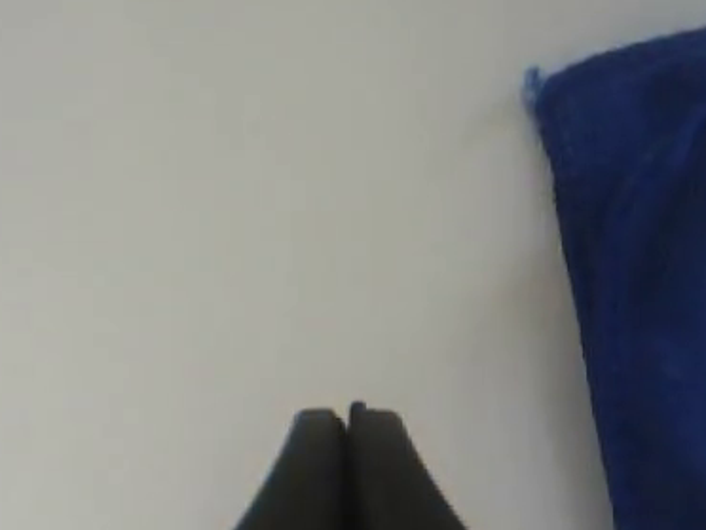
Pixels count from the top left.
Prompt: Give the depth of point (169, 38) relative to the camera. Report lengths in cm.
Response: Roughly 20.6 cm.

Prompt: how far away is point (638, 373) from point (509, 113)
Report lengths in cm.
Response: Roughly 6.2 cm.

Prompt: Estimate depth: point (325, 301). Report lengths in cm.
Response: Roughly 20.1 cm.

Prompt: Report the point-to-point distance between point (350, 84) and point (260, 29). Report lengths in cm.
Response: Roughly 2.4 cm.

